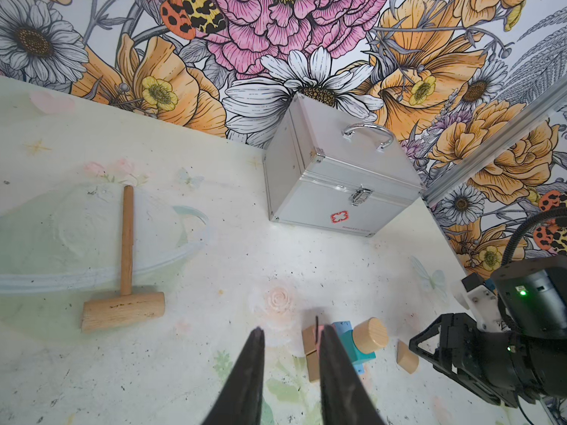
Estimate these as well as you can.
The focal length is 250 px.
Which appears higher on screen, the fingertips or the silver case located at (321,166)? the silver case located at (321,166)
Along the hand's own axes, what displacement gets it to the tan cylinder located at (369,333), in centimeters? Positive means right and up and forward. (+8.5, -16.1, +12.5)
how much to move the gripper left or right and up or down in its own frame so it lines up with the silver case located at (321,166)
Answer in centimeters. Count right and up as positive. (+4.5, -4.2)
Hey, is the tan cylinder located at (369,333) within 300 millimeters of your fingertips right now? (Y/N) Y
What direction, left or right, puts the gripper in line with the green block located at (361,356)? right
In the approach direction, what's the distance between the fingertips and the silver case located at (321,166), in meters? 0.295
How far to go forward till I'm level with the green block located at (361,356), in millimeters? 121
